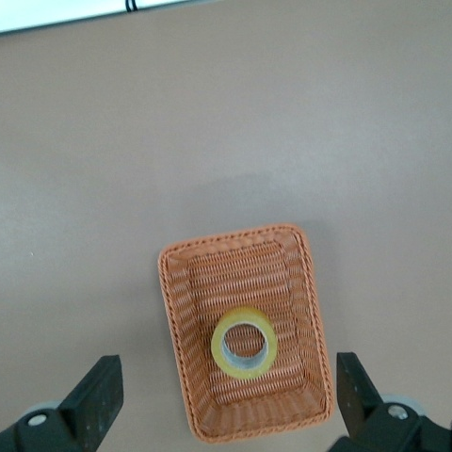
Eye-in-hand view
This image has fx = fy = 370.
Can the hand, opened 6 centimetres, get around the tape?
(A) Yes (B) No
(B)
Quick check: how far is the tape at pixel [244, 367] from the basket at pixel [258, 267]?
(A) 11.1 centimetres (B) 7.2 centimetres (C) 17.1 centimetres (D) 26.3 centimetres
(C)
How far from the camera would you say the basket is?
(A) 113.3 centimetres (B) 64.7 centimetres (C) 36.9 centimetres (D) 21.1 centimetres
(B)
